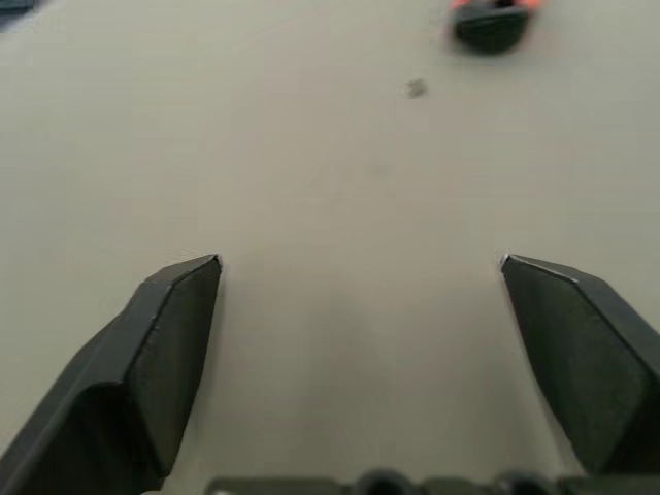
From the camera, how far is the surface at (512, 341)? A rough figure will do. Spell it out. -> Nine centimetres
Determine the distance from the surface at (201, 292) to the surface at (289, 409). A rough figure will do. Spell it out. -> Three centimetres
How far would I have to move to get from the surface at (307, 394) to the surface at (512, 341) in a straight line? A rough figure will do. Spell it out. -> Five centimetres
Determine whether the surface at (248, 348) is located at a distance greater than 20 centimetres from the camera. Return a boolean. -> False
Can you measure the surface at (645, 324) to the surface at (248, 348)? A rough figure will do. Spell it out. -> Eight centimetres
